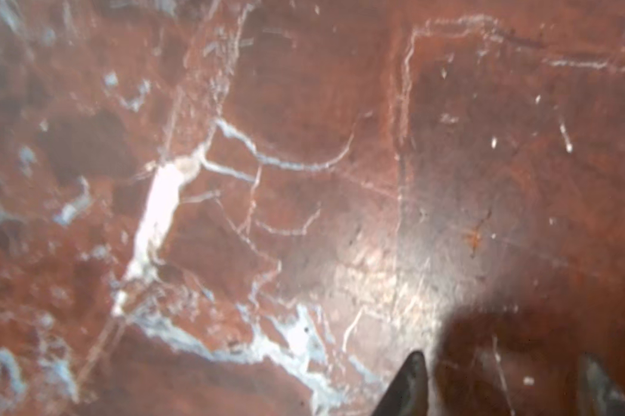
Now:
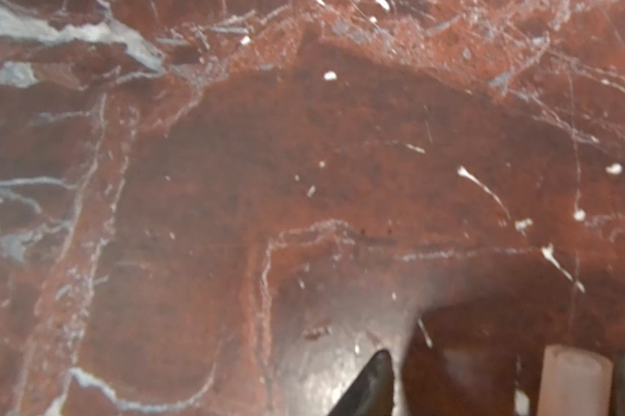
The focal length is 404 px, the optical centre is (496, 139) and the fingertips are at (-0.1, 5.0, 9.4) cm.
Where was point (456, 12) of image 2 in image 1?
out of view
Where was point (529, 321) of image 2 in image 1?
out of view
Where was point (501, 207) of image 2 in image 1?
out of view
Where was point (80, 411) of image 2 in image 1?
[223, 157]
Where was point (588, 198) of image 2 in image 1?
out of view
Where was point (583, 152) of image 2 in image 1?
out of view
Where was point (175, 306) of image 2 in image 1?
[316, 77]
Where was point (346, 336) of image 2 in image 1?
[484, 130]
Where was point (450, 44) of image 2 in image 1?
out of view
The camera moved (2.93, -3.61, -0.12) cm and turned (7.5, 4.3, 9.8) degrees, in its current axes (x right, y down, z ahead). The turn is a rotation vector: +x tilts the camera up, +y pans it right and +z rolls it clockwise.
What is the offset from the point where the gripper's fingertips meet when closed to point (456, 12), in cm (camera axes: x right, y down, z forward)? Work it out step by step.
In image 1: out of view, so can't triangulate
Depth by eye: about 11.9 cm
Right of the camera: about -1.2 cm
Down from the camera: about -3.5 cm
Offset = (right, down, depth) - fingertips = (-1.2, -3.5, 11.9) - (-0.1, 5.0, 9.4) = (-1.1, -8.5, 2.5) cm
Between the fingers? no
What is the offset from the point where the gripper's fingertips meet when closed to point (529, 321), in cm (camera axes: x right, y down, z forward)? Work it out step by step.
In image 1: out of view, so can't triangulate
Depth by eye: about 10.2 cm
Right of the camera: about 0.8 cm
Down from the camera: about 4.3 cm
Offset = (right, down, depth) - fingertips = (0.8, 4.3, 10.2) - (-0.1, 5.0, 9.4) = (0.9, -0.7, 0.8) cm
Between the fingers? maybe
